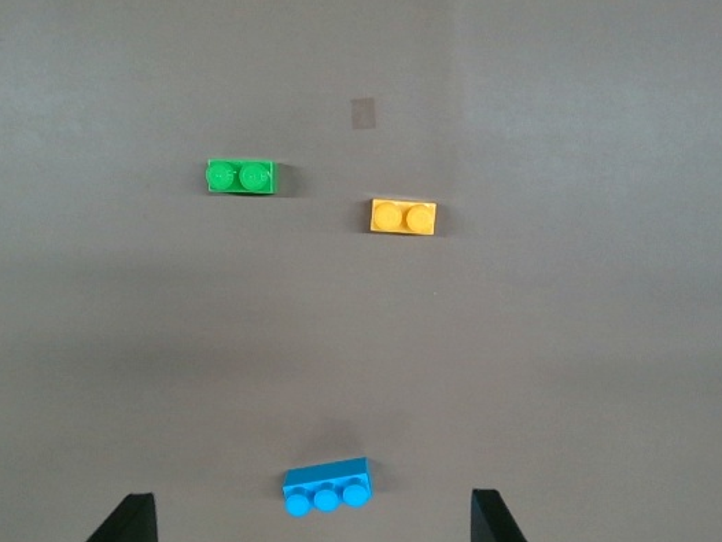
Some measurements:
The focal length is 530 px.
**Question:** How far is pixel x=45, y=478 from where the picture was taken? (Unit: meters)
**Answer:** 0.604m.

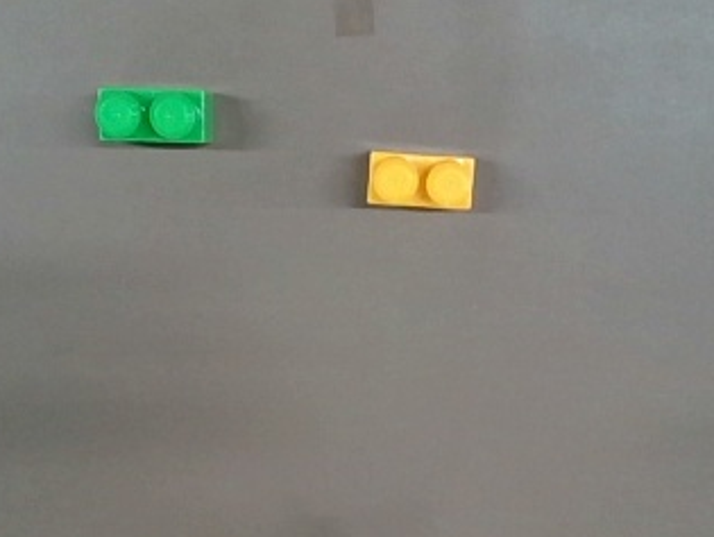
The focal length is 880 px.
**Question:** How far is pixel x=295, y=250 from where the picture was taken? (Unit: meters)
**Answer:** 0.571m.

